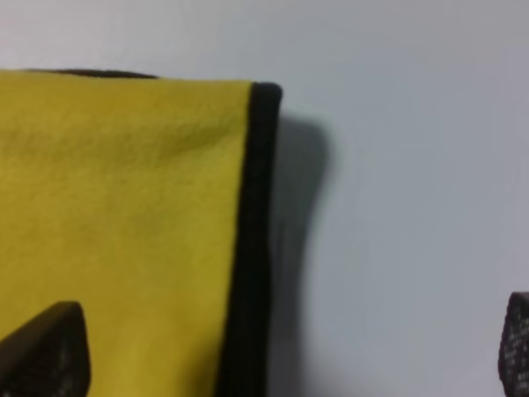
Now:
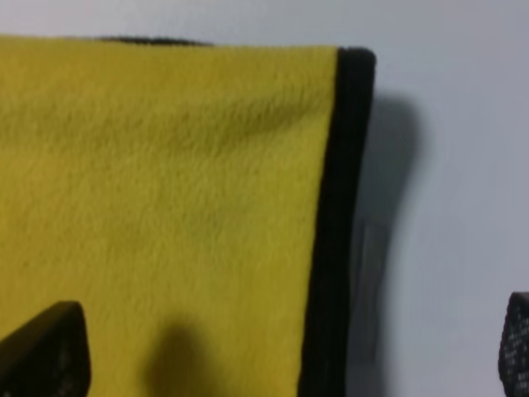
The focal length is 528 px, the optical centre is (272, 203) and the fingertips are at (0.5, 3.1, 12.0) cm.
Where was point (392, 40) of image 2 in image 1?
[303, 75]
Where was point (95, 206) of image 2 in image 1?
[54, 210]
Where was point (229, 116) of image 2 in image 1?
[163, 136]
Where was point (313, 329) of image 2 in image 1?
[236, 309]
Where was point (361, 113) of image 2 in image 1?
[269, 135]
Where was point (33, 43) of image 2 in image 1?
[2, 75]
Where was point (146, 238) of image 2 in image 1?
[97, 237]
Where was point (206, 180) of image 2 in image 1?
[147, 188]
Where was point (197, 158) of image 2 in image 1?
[139, 171]
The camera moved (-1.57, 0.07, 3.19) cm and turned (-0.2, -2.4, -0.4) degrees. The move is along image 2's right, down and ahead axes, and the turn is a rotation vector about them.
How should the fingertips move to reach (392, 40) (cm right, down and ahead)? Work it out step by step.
In image 1: (303, 75)
Lens distortion: small
With the camera's turn undone = (303, 75) rotated by (0.2, 2.4, 0.4) degrees = (326, 73)
Shift in x = 326 − 392 = -66 px
Pixels from centre = 326 − 272 = 54 px
Depth = (focal length × move right − pixels from centre × move ahead) ÷ shift = (528 × (-1.57) − 54 × 3.19) ÷ (-66) = (-828.96 − 172.26) ÷ (-66) = -1001.22 ÷ (-66) = 15.2 cm
Right of the camera = (x − centre x) × depth ÷ focal length = (392 − 272) × 15.2 ÷ 528 = 3.5 cm
Down from the camera = (y − centre y) × depth ÷ focal length = (40 − 203) × 15.2 ÷ 528 = -4.7 cm
From the fingertips = (right, down, depth) − fingertips = (3.5, -4.7, 15.2) − (0.5, 3.1, 12.0) = (3.0, -7.8, 3.2) cm
Between the fingers? no
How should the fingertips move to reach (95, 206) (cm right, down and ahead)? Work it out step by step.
In image 1: (54, 210)
Lens distortion: small, but the parallax is too slight for a reliable depth
Depth ≈ 15.2 cm
Right of the camera = (x − centre x) × depth ÷ focal length = (95 − 272) × 15.2 ÷ 528 = -5.1 cm
Down from the camera = (y − centre y) × depth ÷ focal length = (206 − 203) × 15.2 ÷ 528 = 0.1 cm
From the fingertips = (right, down, depth) − fingertips = (-5.1, 0.1, 15.2) − (0.5, 3.1, 12.0) = (-5.6, -3.0, 3.2) cm
Between the fingers? no
